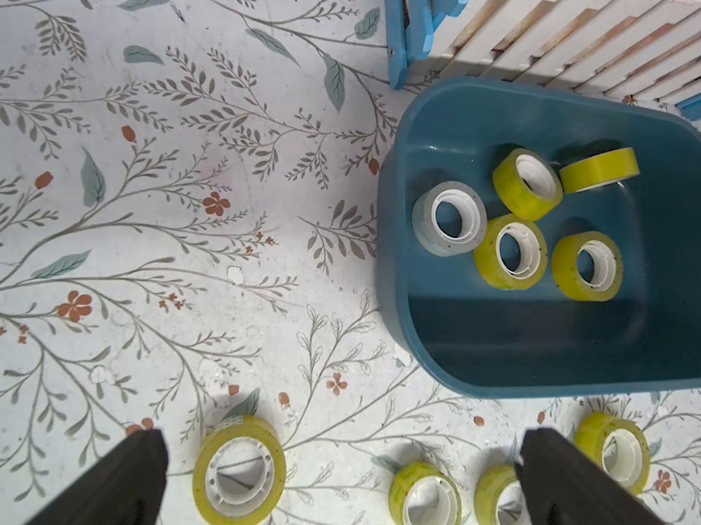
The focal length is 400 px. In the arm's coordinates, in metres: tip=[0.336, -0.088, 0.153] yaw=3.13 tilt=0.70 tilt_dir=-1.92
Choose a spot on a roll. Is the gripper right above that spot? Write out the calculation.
Roll: at (524, 179)
Spot straight below the gripper: (288, 363)
Error right in the picture ≈ 0.172 m
Error up in the picture ≈ 0.118 m
Picture right, in the arm's axes = (cos(yaw), sin(yaw)) = (cos(3.13), sin(3.13)) = (-1.000, 0.012)
Picture up, in the arm's axes = (-sin(yaw), cos(yaw)) = (-0.012, -1.000)
Move = error right × picture right + error up × picture up = 0.172 × (-1.000, 0.012) + 0.118 × (-0.012, -1.000) = (-0.173, -0.116) m
Target = tip + move = (0.336, -0.088) + (-0.173, -0.116) = (0.163, -0.204) m
Distance to move = √((-0.173)² + (-0.116)²) = 0.208 m
Lined up (within 0.02 m)? 0.208 ≥ 0.02, so no
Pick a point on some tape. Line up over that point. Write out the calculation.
Tape: at (238, 471)
Spot straight below the gripper: (288, 363)
Error right in the picture ≈ -0.027 m
Error up in the picture ≈ -0.053 m
Picture right, in the arm's axes = (cos(yaw), sin(yaw)) = (cos(3.13), sin(3.13)) = (-1.000, 0.012)
Picture up, in the arm's axes = (-sin(yaw), cos(yaw)) = (-0.012, -1.000)
Move = error right × picture right + error up × picture up = -0.027 × (-1.000, 0.012) + (-0.053) × (-0.012, -1.000) = (0.028, 0.053) m
Target = tip + move = (0.336, -0.088) + (0.028, 0.053) = (0.364, -0.035) m
Distance to move = √(0.028² + 0.053²) = 0.060 m
Already lined up (within 0.02 m)? 0.060 ≥ 0.02, so no
